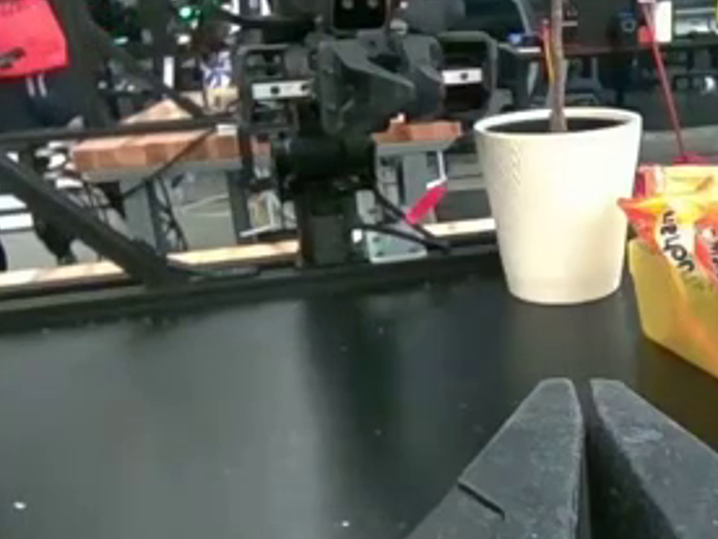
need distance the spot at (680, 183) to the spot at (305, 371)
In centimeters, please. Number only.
28.8

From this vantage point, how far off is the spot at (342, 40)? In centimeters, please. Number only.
55.9

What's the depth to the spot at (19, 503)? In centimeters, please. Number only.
48.1

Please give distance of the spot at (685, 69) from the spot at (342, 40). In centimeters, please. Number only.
495.5

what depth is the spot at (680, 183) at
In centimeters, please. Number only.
55.8

